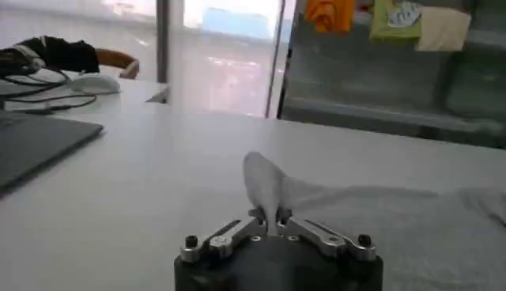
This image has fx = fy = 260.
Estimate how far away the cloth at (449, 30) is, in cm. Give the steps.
True size ~ 18.6 cm
Opposite edges: (421, 27), (467, 33)
Size in the image = sqrt((467 - 421)**2 + (33 - 27)**2) = 46 px
Depth = focal length * true size / size in the image = 260 * 18.6 / 46 = 105.1 cm
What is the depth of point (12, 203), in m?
0.24
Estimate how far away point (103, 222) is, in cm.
23.3
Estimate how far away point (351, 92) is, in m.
1.38
